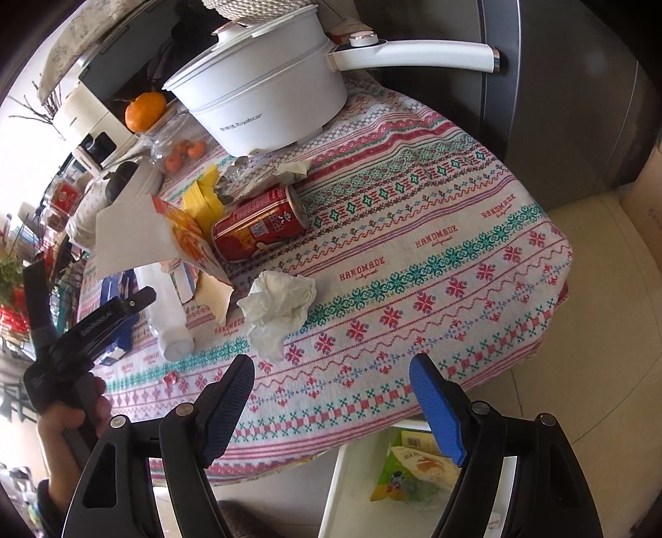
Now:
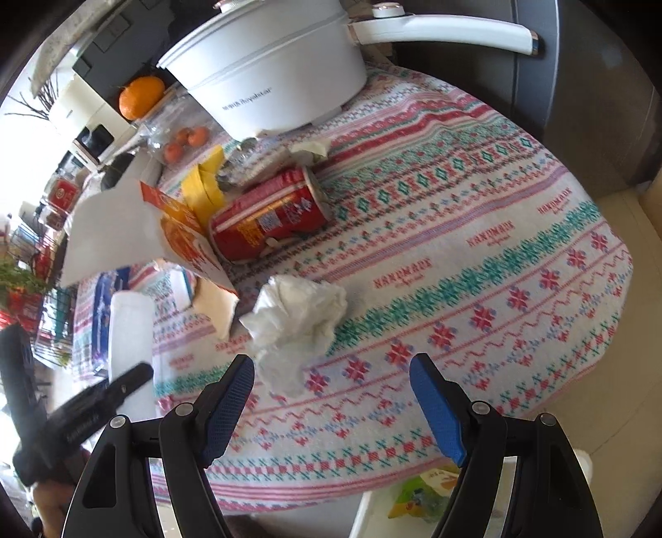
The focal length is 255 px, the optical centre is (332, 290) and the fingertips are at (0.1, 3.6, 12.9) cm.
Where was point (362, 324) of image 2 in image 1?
[329, 308]
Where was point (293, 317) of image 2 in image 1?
[276, 301]
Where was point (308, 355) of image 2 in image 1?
[287, 332]
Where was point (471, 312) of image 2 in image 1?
[415, 298]
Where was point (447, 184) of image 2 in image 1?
[403, 196]
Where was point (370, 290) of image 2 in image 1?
[336, 282]
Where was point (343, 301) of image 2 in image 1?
[313, 290]
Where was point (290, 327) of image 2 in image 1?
[273, 308]
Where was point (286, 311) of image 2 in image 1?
[270, 296]
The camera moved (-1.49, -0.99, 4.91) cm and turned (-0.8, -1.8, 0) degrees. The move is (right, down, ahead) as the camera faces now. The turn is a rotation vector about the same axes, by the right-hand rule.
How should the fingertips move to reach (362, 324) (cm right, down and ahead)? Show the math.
Match in image 1: (329, 308)
Lens distortion: small
With the camera's turn undone = (329, 308) rotated by (0.8, 1.8, 0) degrees = (337, 304)
Shift in x = 337 - 362 = -25 px
Pixels from centre = 337 - 332 = 5 px
Depth = (focal length * move right - pixels from centre * move ahead) / shift = (255 * (-1.49) - 5 * 4.91) / (-25) = (-379.95 - 24.55) / (-25) = -404.5 / (-25) = 16.2 cm
Right of the camera = (x - centre x) * depth / focal length = (362 - 332) * 16.2 / 255 = 1.9 cm
Down from the camera = (y - centre y) * depth / focal length = (324 - 290) * 16.2 / 255 = 2.2 cm
From the fingertips = (right, down, depth) - fingertips = (1.9, 2.2, 16.2) - (0.1, 3.6, 12.9) = (1.8, -1.4, 3.3) cm
If I closed now, would that point be between the fingertips? no
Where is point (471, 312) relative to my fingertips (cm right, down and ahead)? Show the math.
Match in image 1: (415, 298)
Lens distortion: too large to triangulate
Depth: about 13.8 cm
Right of the camera: about 8.4 cm
Down from the camera: about 1.3 cm
From the fingertips = (right, down, depth) - fingertips = (8.4, 1.3, 13.8) - (0.1, 3.6, 12.9) = (8.3, -2.3, 0.9) cm
If I closed now, would that point be between the fingertips? no
